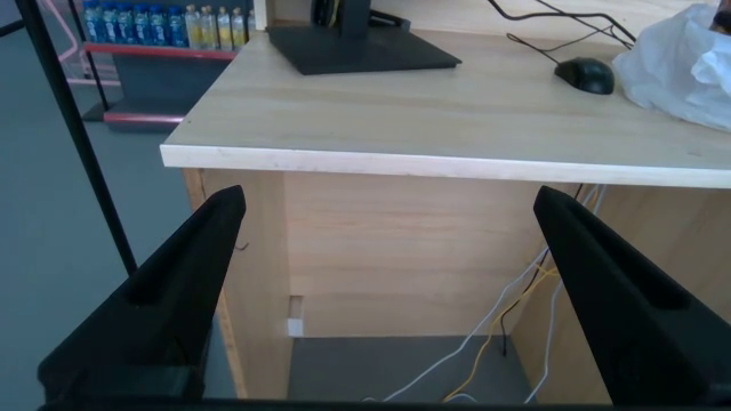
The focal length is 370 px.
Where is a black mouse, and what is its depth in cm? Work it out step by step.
Pixel: (585, 73)
Opposite edges: (559, 65), (614, 83)
Size in the image = sqrt((614 - 559)**2 + (83 - 65)**2) = 58 px
True size ~ 7.2 cm
Depth = focal length * true size / size in the image = 370 * 7.2 / 58 = 45.9 cm
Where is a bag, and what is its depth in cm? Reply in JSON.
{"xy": [674, 72], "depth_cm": 38.5}
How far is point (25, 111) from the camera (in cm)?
171.7
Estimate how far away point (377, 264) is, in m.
0.990
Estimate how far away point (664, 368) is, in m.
0.071
